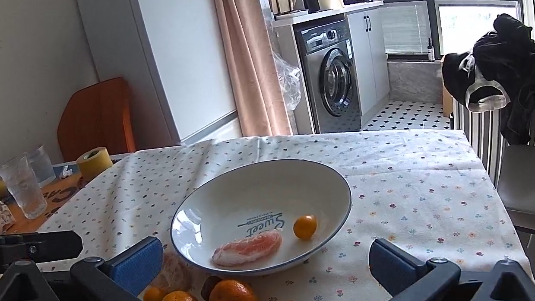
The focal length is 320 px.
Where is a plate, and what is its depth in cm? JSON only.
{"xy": [251, 200], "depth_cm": 42.3}
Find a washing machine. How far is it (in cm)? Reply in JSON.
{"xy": [325, 53], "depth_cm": 184.7}
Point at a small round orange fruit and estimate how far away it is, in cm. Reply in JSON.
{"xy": [232, 299], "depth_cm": 24.9}
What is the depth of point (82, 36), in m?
1.291
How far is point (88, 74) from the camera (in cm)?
136.0
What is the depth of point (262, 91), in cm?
141.2
